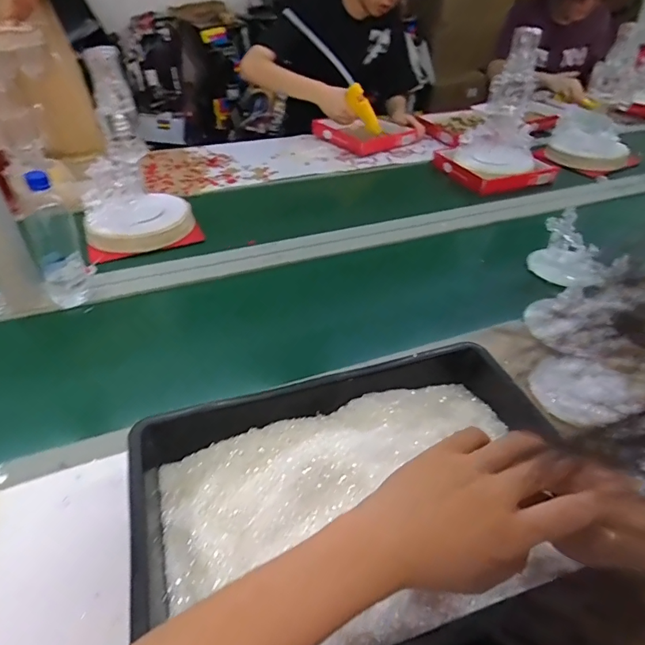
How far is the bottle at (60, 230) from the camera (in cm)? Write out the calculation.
Endpoints: (32, 168), (76, 307)
True size ≈ 23.0 cm
Apparent size = √((76 − 32)² + (307 − 168)²) = 146 px
Focal length ≈ 450 px
Distance from the camera = focal length × true size / apparent size = 450 × 23.0 / 146 = 70.9 cm
